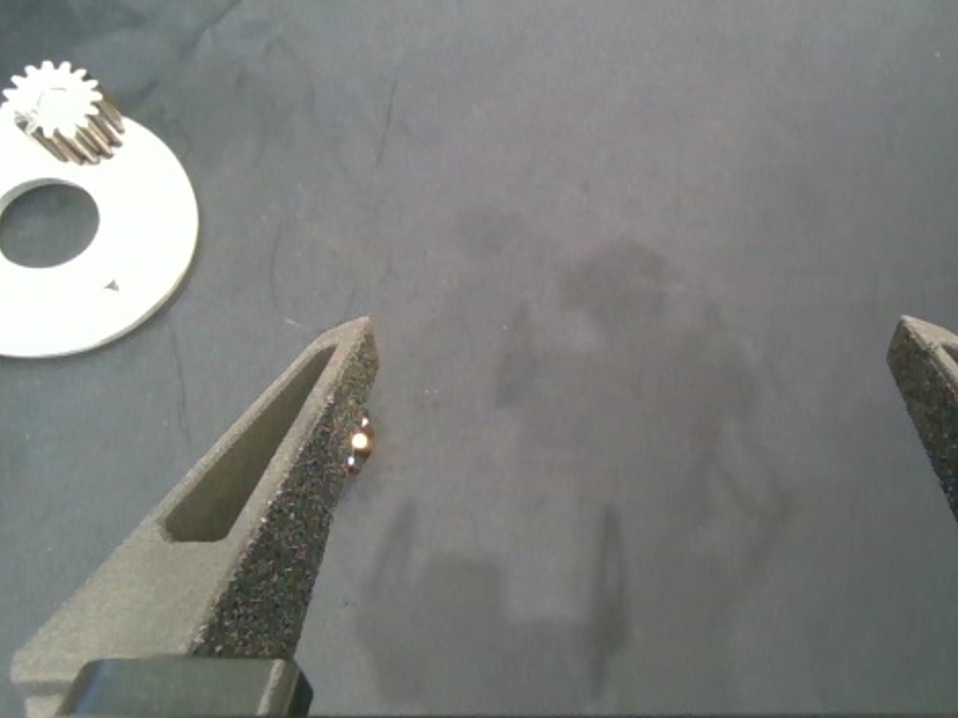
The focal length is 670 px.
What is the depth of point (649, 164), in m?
0.410
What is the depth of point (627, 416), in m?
0.370
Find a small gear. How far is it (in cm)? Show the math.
Position in the image: (64, 113)
Edges: (42, 143), (92, 78)
Apparent span = √((92 − 42)² + (143 − 78)²) = 82 px
True span ≈ 4.0 cm
Depth = focal length × true span ÷ apparent span = 670 × 4.0 ÷ 82 = 32.7 cm
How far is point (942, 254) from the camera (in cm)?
43.0
